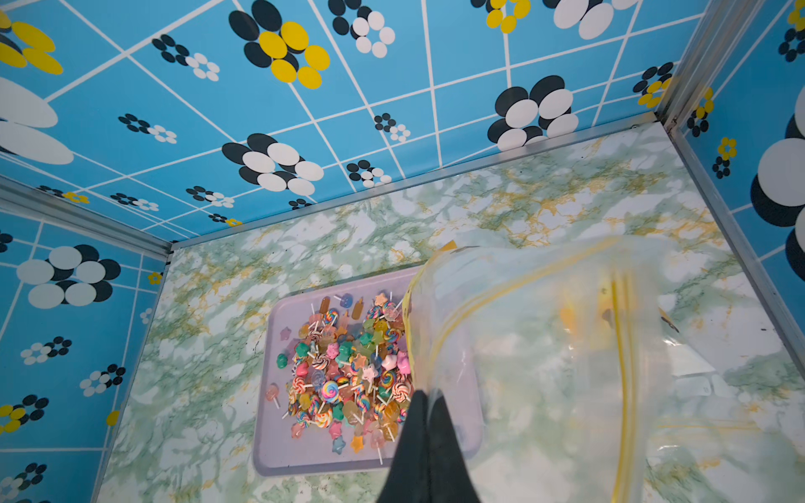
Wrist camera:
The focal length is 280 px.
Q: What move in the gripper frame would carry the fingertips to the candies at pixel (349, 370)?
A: 10.6 cm left, 25.8 cm down, 23.7 cm forward
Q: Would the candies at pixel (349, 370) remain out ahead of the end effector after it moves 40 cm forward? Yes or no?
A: No
